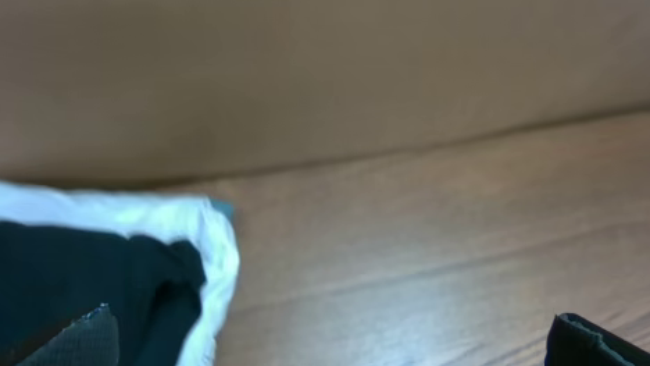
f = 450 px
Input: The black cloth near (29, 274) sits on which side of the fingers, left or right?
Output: In this image, the black cloth near (29, 274) sits on the gripper's left.
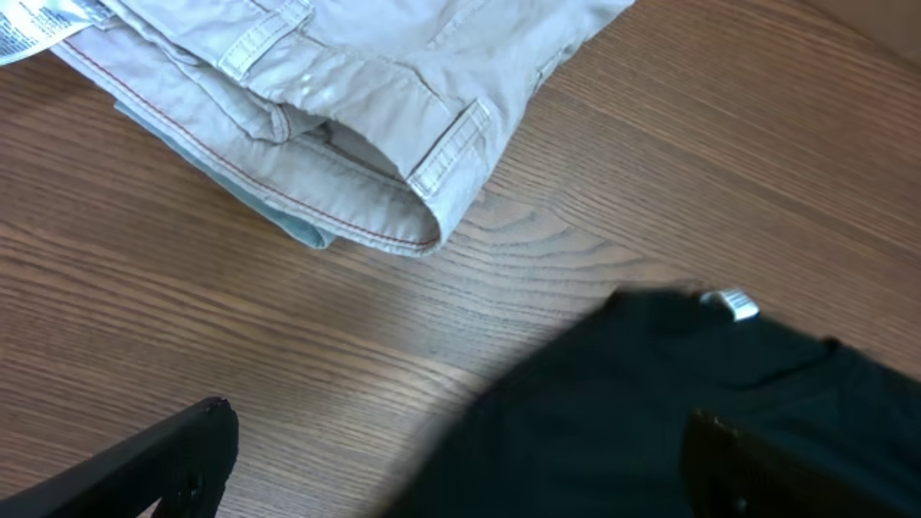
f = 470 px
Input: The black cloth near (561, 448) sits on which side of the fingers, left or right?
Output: In this image, the black cloth near (561, 448) sits on the gripper's right.
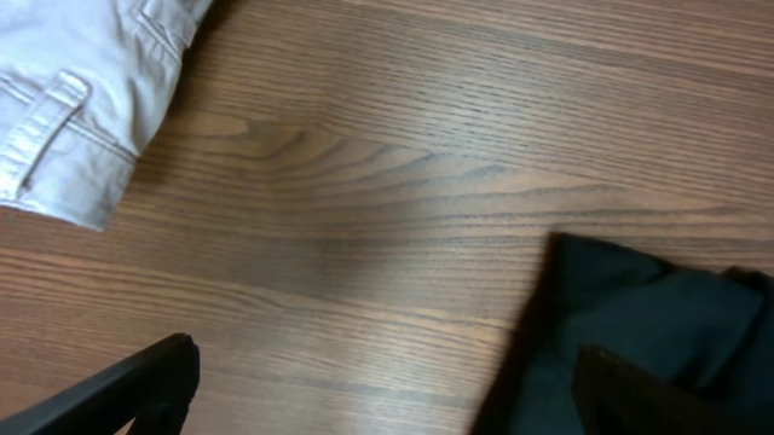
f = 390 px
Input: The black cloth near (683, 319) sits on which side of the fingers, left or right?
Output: In this image, the black cloth near (683, 319) sits on the gripper's right.
